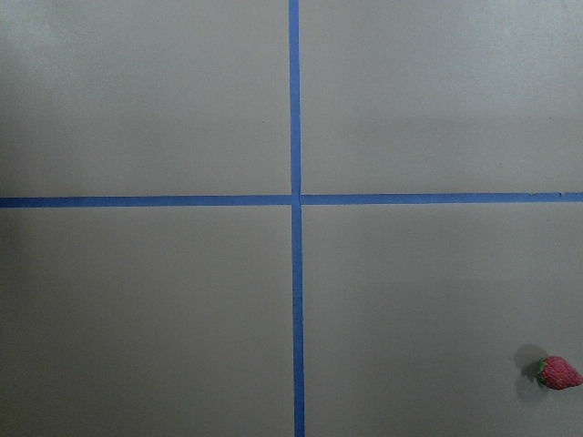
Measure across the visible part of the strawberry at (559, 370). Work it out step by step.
Actual size ≈ 2.8 cm
Endpoints: (559, 357), (559, 389)
Size in the image = 389 - 357 = 32 px
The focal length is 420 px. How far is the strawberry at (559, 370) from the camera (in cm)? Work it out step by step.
Depth = focal length × actual size / size in the image = 420 × 2.8 / 32 = 36.8 cm
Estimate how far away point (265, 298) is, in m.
0.410
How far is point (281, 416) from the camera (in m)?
0.404
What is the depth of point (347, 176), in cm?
41.9
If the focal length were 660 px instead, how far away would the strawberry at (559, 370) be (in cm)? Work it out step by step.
Depth = focal length × actual size / size in the image = 660 × 2.8 / 32 = 57.7 cm
